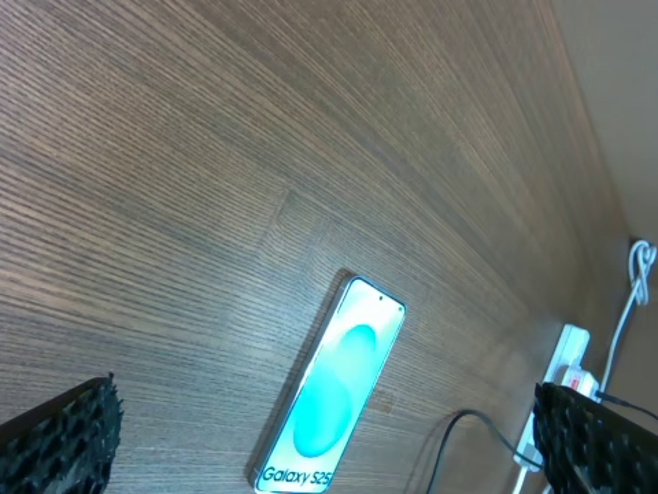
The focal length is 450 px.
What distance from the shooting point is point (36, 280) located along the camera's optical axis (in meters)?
0.17

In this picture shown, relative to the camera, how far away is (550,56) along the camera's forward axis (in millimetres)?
421

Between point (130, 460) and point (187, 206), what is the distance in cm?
12.5

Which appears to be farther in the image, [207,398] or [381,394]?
[381,394]

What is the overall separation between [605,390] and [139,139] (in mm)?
963

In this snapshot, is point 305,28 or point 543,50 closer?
point 305,28

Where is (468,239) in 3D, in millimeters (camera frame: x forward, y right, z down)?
(385, 121, -7)

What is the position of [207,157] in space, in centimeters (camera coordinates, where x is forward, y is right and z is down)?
(20.9, -5.7, -4.2)

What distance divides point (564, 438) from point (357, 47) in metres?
0.23

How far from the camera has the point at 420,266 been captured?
0.34m

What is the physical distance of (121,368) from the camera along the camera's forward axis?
20.1 centimetres

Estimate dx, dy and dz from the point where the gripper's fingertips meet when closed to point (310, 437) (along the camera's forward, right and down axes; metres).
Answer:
(0.193, -0.012, 0.090)

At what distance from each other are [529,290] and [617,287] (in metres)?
0.39

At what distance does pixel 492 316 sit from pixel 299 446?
10.13 inches

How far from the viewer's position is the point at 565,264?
0.56 metres

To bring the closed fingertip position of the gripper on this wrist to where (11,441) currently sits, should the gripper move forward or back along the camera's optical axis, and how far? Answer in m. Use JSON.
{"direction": "back", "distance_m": 0.029}

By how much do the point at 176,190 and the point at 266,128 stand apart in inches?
2.24

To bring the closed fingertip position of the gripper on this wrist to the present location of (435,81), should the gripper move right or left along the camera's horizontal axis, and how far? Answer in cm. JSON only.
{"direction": "right", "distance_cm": 7.5}

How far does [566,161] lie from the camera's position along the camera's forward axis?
0.50m

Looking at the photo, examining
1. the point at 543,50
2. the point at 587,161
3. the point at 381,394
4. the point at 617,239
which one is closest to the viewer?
the point at 381,394

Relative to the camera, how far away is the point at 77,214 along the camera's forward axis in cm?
17.7

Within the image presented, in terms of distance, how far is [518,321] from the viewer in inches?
19.74

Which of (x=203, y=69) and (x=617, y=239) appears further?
(x=617, y=239)

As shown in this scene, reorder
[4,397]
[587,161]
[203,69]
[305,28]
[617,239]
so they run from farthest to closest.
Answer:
[617,239], [587,161], [305,28], [203,69], [4,397]

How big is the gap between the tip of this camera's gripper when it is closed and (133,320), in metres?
0.14

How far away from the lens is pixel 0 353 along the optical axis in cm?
16.8

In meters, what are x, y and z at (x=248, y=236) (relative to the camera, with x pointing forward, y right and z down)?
(0.233, -0.042, -0.005)
